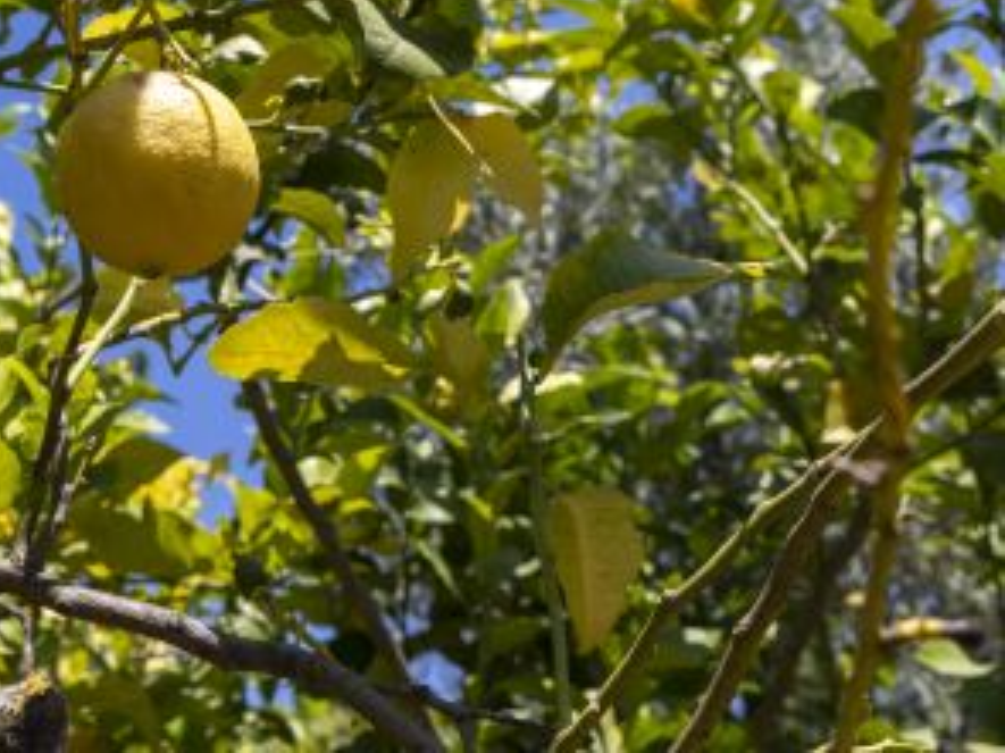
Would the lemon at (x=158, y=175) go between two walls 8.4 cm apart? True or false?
True
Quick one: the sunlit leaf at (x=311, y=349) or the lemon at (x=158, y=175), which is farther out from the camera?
The sunlit leaf is the farther one.
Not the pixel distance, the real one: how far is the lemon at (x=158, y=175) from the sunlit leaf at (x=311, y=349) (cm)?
approx 16.2 cm
